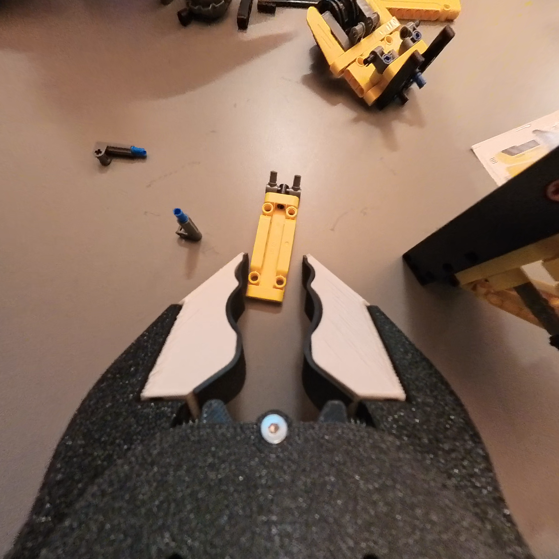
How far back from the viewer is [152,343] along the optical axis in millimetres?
77

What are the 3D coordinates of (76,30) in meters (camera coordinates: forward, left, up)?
(0.197, 0.170, 0.209)

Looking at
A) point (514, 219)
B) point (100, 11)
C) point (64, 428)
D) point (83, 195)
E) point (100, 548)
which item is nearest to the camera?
point (100, 548)

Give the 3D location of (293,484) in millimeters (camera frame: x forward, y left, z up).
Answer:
(44, -3, -38)

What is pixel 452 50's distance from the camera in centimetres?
20.2

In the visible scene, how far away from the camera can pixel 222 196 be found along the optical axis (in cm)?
16.6

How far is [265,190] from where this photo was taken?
0.536 feet

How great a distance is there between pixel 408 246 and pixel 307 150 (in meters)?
0.101

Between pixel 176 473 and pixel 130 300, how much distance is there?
128 millimetres

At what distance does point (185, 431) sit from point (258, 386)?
0.302ft

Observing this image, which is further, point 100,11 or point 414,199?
point 100,11

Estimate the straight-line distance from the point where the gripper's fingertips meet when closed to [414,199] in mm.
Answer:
108

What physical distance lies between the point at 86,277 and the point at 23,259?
0.043 meters

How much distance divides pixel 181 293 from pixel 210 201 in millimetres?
67

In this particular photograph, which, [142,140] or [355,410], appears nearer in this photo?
[355,410]

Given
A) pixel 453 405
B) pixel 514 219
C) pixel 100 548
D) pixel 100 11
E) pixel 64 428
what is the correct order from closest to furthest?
pixel 100 548 → pixel 453 405 → pixel 514 219 → pixel 64 428 → pixel 100 11

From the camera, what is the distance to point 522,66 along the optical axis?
0.199 metres

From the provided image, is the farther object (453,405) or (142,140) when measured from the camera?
(142,140)

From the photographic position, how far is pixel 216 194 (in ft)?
0.545

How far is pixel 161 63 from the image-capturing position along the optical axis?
0.627 ft

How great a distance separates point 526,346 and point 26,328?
307 millimetres

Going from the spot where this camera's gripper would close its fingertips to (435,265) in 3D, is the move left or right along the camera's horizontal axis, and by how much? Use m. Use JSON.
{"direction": "right", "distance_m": 0.090}

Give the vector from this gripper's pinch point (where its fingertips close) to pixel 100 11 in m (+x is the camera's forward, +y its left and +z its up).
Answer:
(0.050, 0.155, 0.217)

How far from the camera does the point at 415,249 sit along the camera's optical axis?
5.68 inches

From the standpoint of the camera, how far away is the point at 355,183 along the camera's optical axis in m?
0.171

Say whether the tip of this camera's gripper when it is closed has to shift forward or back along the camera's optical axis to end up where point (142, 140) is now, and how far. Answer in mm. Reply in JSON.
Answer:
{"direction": "forward", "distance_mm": 22}

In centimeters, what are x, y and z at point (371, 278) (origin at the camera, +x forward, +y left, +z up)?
(15.5, -6.1, 0.1)
